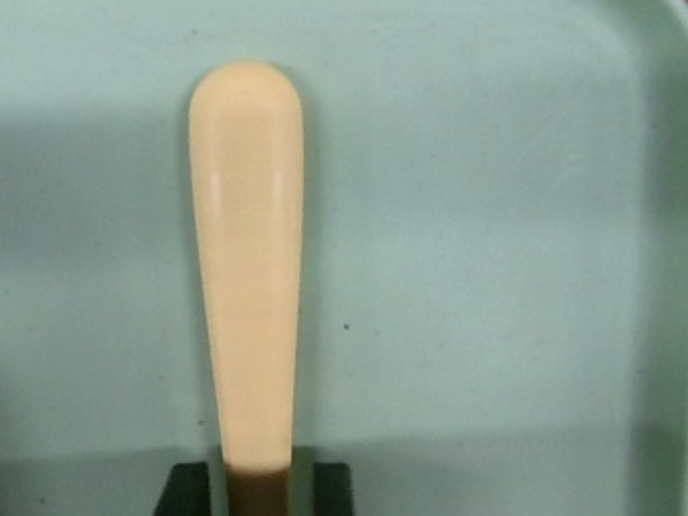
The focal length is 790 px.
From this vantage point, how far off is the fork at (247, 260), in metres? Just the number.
0.148
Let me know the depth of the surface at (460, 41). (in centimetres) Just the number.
15.4
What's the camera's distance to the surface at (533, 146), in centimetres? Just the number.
15.8
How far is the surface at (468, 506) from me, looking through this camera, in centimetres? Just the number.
16.8
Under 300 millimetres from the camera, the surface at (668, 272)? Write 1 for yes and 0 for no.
1
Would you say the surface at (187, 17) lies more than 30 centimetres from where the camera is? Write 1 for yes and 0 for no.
0
